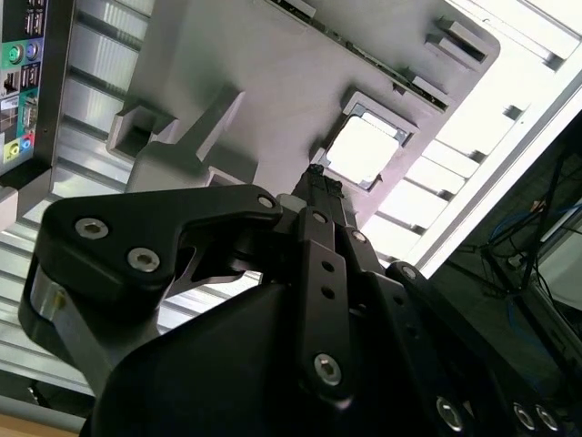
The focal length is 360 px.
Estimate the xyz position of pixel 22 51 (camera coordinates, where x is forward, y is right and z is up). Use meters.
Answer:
(0.223, -0.167, 0.103)

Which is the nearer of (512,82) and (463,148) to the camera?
(512,82)

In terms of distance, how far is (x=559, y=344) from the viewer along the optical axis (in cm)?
87.8

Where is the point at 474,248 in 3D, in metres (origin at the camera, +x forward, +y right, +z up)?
(1.214, 0.625, -0.106)

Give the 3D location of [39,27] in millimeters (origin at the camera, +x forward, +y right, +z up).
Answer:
(229, -160, 121)

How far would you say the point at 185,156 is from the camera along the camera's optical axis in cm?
15.3

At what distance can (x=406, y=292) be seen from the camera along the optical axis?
3.95 inches

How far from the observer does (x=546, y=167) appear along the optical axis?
116.9 centimetres

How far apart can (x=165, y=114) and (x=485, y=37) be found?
0.750ft

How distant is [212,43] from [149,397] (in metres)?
0.244

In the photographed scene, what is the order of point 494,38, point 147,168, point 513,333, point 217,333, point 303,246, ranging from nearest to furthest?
point 217,333
point 303,246
point 147,168
point 494,38
point 513,333

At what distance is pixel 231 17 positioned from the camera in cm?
23.8

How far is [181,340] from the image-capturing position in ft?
0.209

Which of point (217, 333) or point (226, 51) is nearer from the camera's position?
point (217, 333)

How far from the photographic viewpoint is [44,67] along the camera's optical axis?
247mm

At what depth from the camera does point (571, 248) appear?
3.773ft

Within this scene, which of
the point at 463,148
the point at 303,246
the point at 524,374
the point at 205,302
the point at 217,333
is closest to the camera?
the point at 217,333

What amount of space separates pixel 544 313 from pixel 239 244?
1.136m

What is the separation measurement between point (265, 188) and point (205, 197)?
20.2 centimetres

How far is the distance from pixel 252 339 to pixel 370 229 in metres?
0.272

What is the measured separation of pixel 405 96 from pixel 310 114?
69 millimetres

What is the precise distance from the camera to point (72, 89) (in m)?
0.271

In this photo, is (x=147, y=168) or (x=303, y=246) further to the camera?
(x=147, y=168)
